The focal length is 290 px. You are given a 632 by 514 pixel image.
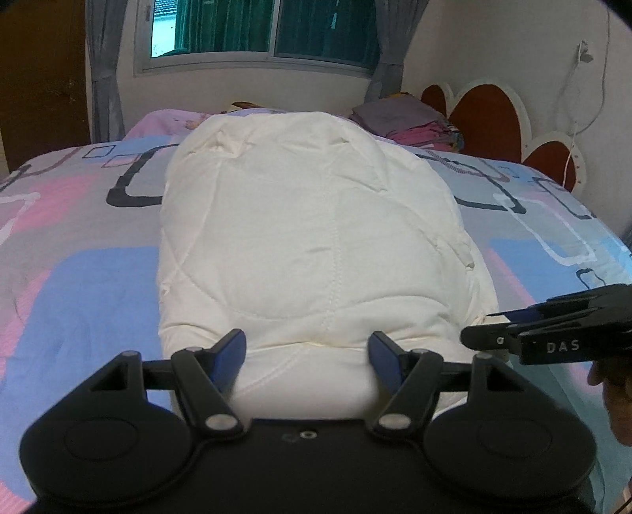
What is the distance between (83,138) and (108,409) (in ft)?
6.234

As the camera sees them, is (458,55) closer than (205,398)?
No

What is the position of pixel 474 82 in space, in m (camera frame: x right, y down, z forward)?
(0.943, -1.019, 1.213)

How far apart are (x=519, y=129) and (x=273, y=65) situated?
4.872 feet

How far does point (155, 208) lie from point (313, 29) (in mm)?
1896

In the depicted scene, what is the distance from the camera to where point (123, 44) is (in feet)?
3.671

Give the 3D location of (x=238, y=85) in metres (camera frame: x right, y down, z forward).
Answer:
(-0.421, -1.117, 1.561)

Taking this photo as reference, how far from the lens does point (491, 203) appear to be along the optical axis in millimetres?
401

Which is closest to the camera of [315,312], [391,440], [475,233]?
[391,440]

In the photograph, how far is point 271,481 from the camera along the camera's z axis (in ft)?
0.140

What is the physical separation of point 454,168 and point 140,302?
0.637 m

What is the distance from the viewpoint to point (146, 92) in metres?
1.372

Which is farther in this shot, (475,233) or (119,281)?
(475,233)

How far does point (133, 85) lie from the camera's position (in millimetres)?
1309

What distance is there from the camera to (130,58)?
1.200m

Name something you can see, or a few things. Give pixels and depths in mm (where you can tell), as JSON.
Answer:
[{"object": "patterned bedspread", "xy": [75, 276], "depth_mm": 207}, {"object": "window", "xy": [260, 31]}, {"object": "cream quilted coat", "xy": [311, 245]}]

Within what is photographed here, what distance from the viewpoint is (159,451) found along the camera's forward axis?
0.149ft

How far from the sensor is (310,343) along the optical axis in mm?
127
